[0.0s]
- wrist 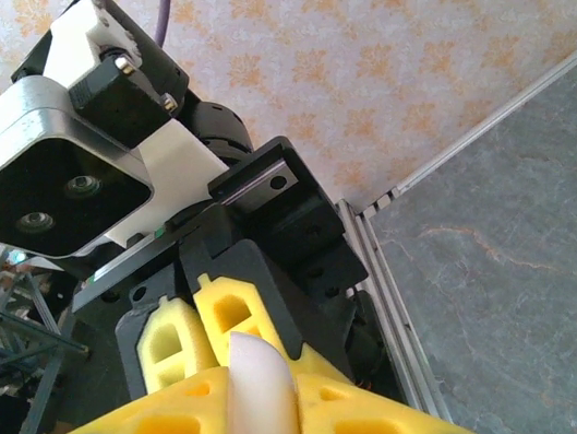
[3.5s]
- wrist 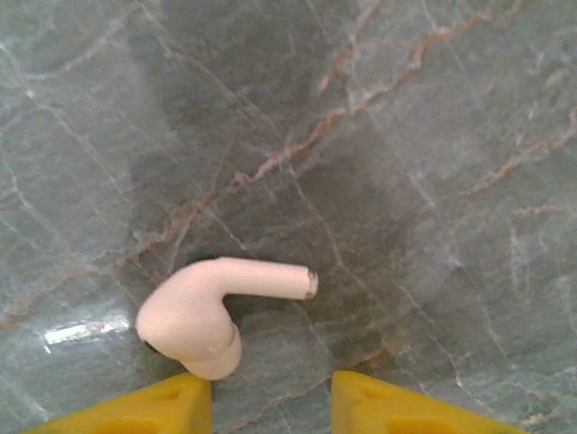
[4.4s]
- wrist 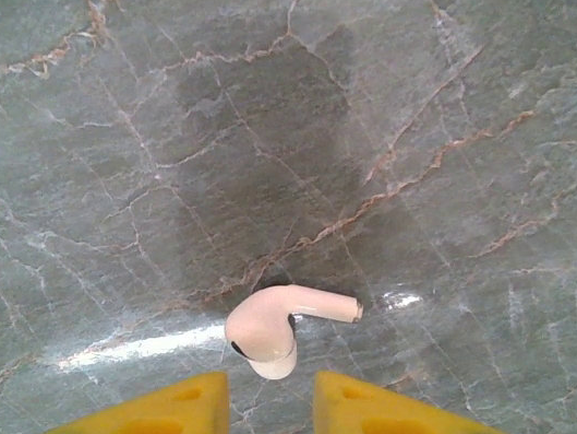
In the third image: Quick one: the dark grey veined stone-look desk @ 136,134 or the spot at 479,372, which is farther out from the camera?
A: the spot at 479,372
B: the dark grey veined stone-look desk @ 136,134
A
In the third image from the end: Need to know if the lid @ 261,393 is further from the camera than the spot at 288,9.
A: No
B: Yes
A
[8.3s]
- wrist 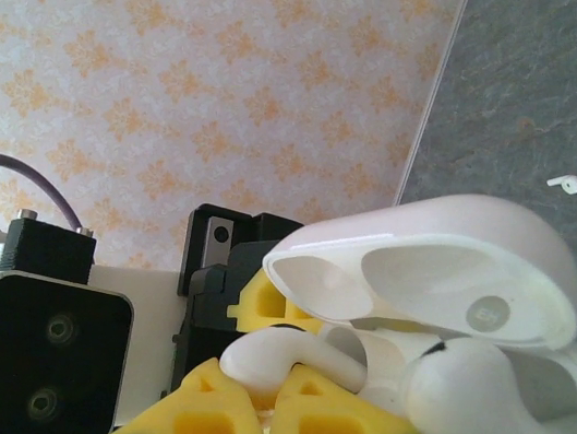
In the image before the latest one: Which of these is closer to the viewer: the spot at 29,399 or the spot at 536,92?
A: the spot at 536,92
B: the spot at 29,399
A
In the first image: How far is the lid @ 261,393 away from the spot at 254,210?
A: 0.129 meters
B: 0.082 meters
B
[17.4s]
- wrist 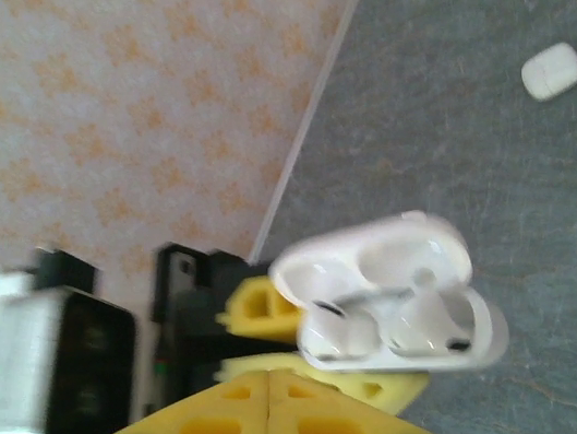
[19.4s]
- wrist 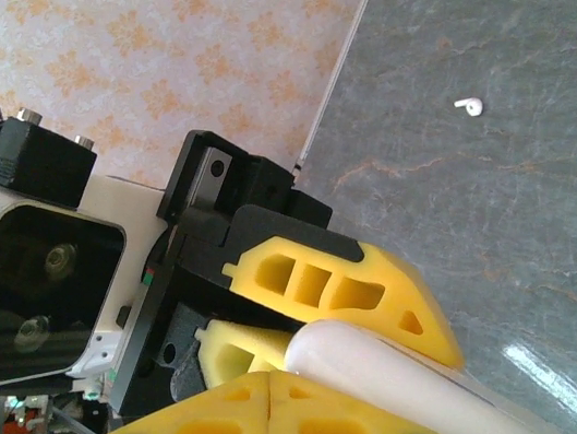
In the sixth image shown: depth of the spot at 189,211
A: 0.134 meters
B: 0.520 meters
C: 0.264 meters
A
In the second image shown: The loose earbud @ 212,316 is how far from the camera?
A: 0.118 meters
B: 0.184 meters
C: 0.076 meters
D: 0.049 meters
C
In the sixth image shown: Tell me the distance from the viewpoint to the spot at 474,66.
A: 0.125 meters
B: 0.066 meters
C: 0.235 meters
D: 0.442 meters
D
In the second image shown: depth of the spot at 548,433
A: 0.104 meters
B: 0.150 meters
A
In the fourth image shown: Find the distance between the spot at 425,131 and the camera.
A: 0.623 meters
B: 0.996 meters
A
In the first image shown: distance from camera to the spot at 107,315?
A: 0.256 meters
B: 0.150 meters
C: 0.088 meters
B
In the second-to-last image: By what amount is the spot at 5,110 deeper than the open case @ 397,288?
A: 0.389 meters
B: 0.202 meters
A
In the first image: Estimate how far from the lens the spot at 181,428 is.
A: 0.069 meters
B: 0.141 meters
A
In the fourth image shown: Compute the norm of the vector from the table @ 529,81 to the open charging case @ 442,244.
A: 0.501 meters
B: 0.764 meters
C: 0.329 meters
A
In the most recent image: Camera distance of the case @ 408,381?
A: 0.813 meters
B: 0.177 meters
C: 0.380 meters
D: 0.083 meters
D
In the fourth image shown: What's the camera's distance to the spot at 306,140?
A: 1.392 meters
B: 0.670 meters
B
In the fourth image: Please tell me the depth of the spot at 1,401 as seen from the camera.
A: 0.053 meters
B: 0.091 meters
B
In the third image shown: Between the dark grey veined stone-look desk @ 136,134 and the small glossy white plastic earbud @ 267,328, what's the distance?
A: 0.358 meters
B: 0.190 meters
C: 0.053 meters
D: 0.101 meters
C
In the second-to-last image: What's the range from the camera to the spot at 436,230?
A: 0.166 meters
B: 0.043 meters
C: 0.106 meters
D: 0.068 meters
C
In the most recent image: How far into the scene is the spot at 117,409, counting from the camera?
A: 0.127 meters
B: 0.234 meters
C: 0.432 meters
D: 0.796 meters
A
